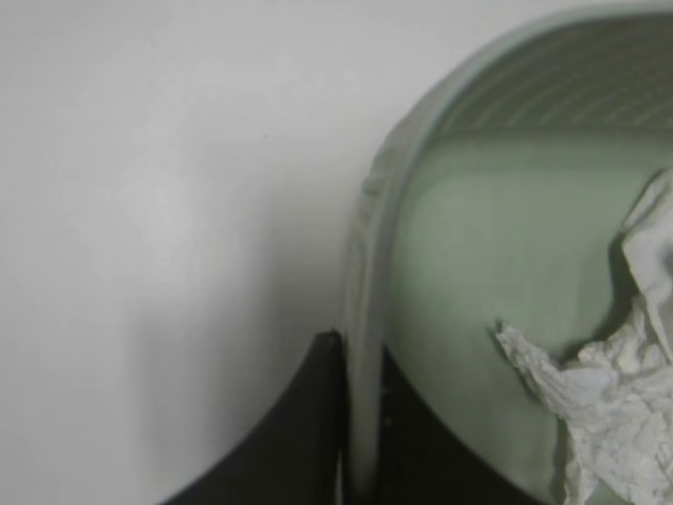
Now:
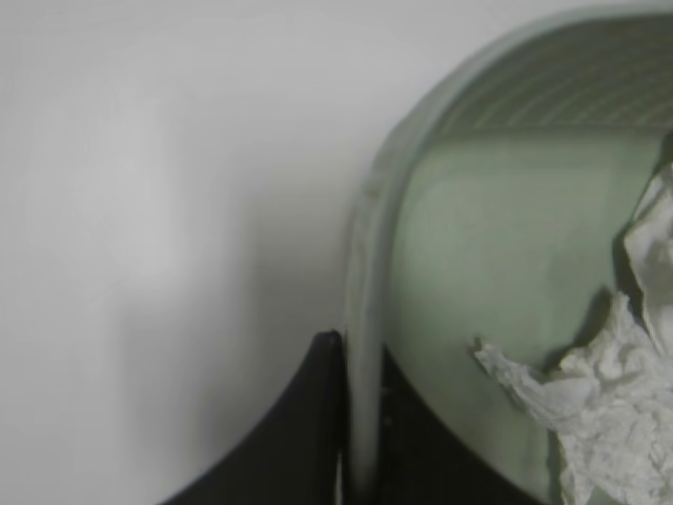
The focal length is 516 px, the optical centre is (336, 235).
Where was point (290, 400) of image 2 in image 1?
on the gripper
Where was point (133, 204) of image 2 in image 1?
[265, 39]
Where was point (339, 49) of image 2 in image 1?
out of view
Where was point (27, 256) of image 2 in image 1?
[168, 81]
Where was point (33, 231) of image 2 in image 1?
[173, 58]
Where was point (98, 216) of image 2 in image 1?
[233, 48]
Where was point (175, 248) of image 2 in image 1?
[303, 86]
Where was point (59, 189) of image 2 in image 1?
[198, 19]
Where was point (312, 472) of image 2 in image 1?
on the gripper
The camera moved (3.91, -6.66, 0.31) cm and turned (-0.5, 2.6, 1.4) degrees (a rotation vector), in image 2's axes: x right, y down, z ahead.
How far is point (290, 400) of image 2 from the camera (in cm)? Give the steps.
Match in image 1: it moves with the camera, so can't triangulate
Depth by eye ≈ 8.8 cm
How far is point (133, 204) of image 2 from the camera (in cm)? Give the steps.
Match in image 1: (265, 39)
Lens distortion: small
With the camera's turn undone = (265, 39) rotated by (0.5, -2.6, -1.4) degrees = (236, 34)
Disparity in y = 34 − 204 = -170 px
Pixels from centre = 34 − 235 = -201 px
Depth = (focal length × move down − pixels from centre × move ahead) / disparity = (516 × (-6.66) − (-201) × 0.31) / (-170) = (-3436.56 − (-62.31)) / (-170) = -3374.25 / (-170) = 19.8 cm
